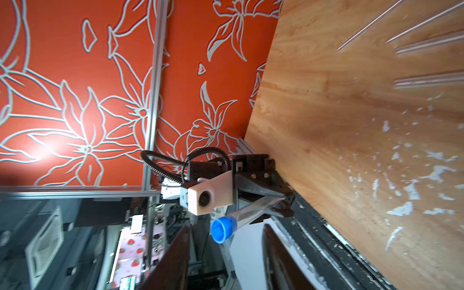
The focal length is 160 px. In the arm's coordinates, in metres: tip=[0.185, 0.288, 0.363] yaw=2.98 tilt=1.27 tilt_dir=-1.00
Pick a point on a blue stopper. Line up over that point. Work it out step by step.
Blue stopper: pixel (223, 225)
Spot straight below the gripper: (449, 216)
Gap right in the picture ≈ -0.036 m
Gap up in the picture ≈ 0.000 m
Picture right, in the arm's axes = (cos(yaw), sin(yaw)) = (cos(2.98), sin(2.98)) = (-0.987, 0.161)
Picture up, in the arm's axes = (-sin(yaw), cos(yaw)) = (-0.161, -0.987)
Move = gap right * picture right + gap up * picture up = -0.036 * (-0.987, 0.161) + 0.000 * (-0.161, -0.987) = (0.036, -0.006) m
Goal = tip + move = (0.185, 0.288) + (0.036, -0.006) = (0.221, 0.282) m
Length of the move = sqrt(0.036^2 + (-0.006)^2) = 0.036 m
Lined up already (within 0.02 m)? 0.036 >= 0.02, so no
